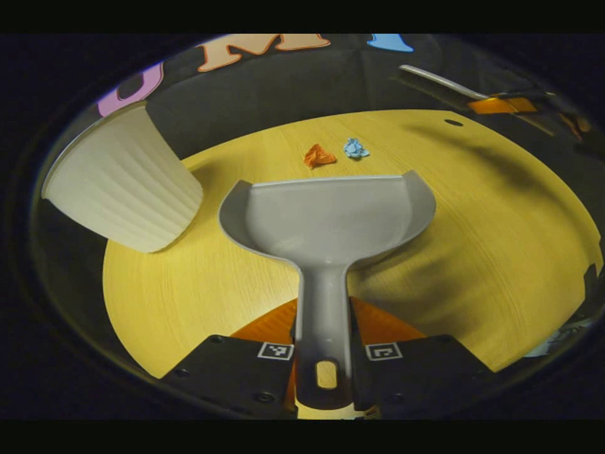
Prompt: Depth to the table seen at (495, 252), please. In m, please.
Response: Roughly 0.162 metres.

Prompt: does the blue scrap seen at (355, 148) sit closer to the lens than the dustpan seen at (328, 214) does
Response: no

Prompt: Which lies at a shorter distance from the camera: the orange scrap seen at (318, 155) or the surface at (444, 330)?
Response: The surface at (444, 330) is nearer the lens.

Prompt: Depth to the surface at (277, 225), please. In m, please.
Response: Maybe 0.215 metres.

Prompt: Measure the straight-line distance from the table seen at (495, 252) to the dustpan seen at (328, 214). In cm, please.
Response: Just about 22.0 centimetres.

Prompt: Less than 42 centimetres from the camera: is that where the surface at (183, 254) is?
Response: yes

